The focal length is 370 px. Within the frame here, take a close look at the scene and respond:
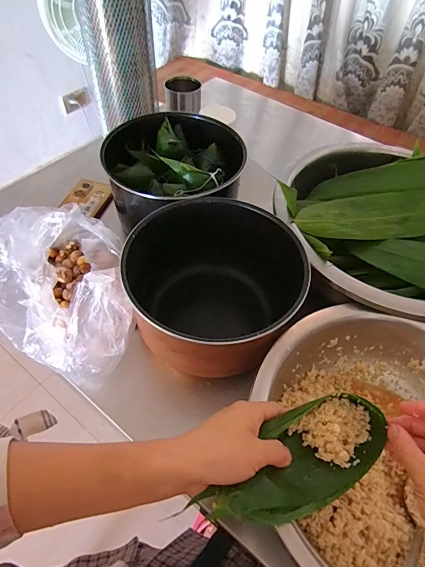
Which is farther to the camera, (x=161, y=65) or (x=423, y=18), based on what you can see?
(x=161, y=65)

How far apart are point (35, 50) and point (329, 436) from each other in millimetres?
1604

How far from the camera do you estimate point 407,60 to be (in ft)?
3.957

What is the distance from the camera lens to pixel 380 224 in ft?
1.837

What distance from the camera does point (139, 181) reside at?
24.31 inches

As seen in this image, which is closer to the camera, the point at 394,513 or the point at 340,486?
the point at 340,486

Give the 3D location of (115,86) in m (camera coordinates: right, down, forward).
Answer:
(-0.174, -0.353, 0.656)

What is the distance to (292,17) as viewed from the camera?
4.533 feet

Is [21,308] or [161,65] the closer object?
[21,308]

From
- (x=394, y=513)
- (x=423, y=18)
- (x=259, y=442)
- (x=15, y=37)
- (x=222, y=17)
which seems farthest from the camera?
(x=222, y=17)

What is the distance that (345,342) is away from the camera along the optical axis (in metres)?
0.490

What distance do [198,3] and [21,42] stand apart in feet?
2.396

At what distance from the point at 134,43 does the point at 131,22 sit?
31 millimetres

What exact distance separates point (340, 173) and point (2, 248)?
0.568 m

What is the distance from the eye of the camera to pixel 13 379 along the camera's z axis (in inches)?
46.70

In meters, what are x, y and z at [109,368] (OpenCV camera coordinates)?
(-0.136, 0.112, 0.484)

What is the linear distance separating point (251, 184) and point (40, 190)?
1.454 feet

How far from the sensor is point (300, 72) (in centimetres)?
142.5

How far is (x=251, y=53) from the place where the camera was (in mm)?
1575

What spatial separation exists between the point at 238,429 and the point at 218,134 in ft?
1.844

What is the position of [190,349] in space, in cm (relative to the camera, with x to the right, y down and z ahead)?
(-2.6, 7.7, 42.6)

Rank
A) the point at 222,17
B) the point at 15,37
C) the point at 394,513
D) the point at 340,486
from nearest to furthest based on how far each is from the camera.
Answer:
the point at 340,486, the point at 394,513, the point at 15,37, the point at 222,17

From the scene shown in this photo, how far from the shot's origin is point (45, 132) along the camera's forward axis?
1.543 meters
